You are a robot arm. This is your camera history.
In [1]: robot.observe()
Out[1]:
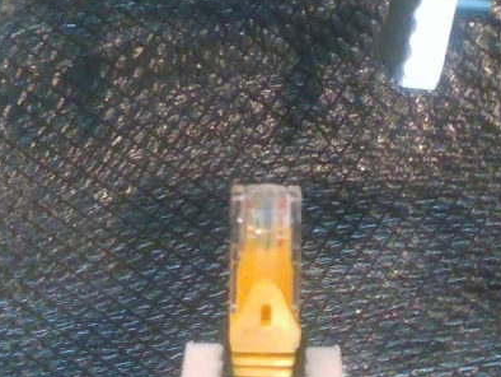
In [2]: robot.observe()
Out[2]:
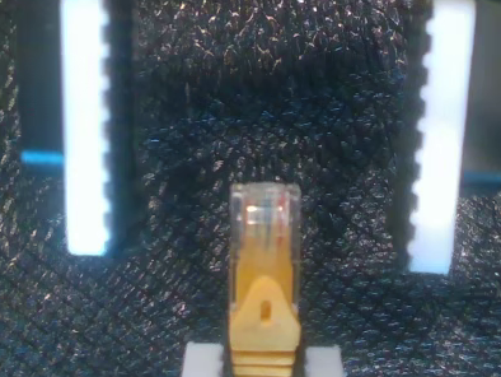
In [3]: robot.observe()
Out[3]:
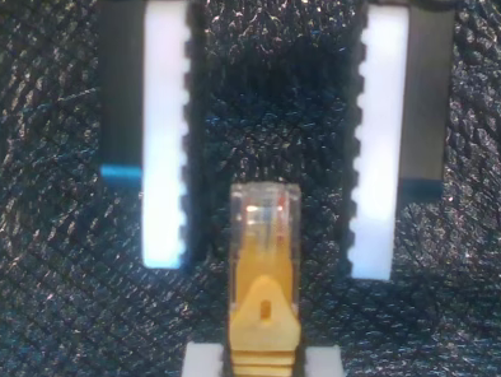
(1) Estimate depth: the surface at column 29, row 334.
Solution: Roughly 15.8in from the viewpoint.
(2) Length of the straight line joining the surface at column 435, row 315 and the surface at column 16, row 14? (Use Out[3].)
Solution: Straight line: 11.1in.
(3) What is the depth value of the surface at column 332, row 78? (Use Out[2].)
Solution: Approximately 16.5in.
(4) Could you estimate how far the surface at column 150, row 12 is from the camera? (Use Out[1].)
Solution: The camera is 16.2in from the surface at column 150, row 12.
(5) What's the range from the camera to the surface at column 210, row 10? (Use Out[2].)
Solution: I'd estimate 17.1in.
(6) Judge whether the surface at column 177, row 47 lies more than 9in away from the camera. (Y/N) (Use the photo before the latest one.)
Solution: Y
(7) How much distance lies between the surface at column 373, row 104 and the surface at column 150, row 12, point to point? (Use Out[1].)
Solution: Approximately 5.0in.
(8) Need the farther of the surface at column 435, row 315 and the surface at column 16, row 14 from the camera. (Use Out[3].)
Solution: That's the surface at column 16, row 14.
